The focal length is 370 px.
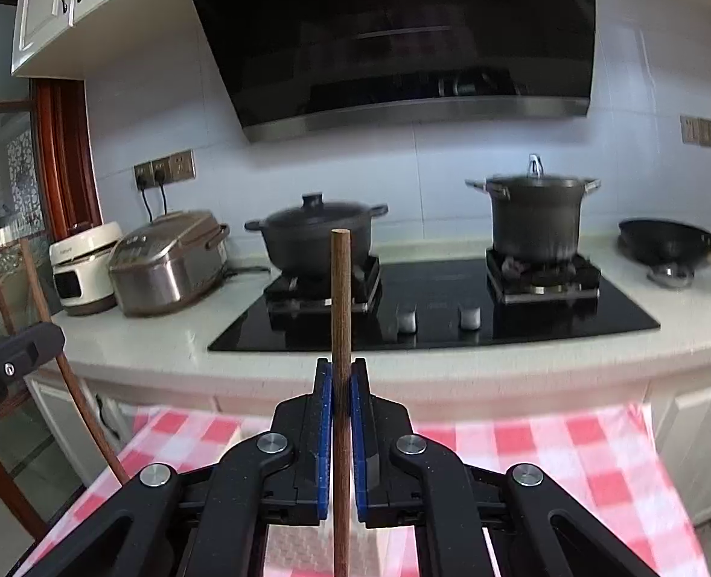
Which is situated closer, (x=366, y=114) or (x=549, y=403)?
(x=549, y=403)

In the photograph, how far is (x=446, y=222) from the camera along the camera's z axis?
998 millimetres

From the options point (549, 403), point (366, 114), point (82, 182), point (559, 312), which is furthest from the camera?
point (82, 182)

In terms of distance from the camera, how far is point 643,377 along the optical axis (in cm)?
42.6

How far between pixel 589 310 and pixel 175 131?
3.991 feet

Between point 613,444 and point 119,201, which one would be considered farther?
point 119,201

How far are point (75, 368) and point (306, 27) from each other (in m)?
0.905

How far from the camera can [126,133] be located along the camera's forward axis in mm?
1042

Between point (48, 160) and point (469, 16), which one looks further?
point (48, 160)

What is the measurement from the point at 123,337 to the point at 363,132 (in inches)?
31.30

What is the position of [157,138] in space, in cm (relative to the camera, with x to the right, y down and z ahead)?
(-64.9, -49.5, 103.4)

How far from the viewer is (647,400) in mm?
460

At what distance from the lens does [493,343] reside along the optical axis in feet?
1.754

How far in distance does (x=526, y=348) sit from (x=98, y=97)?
1.527 metres

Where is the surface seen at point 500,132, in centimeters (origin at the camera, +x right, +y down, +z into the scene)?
(39.1, -41.5, 88.5)

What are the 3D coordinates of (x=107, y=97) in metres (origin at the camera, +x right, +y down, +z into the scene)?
(-0.895, -0.693, 1.002)

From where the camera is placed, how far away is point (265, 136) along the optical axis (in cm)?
89.8

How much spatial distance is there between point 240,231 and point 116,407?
0.643 meters

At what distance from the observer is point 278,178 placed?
1.027 metres

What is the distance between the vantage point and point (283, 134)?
0.892m

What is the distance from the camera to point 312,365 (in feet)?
1.797

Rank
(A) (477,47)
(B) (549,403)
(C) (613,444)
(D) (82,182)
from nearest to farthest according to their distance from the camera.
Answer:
(C) (613,444), (B) (549,403), (A) (477,47), (D) (82,182)

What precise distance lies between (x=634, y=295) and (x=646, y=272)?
0.169 m
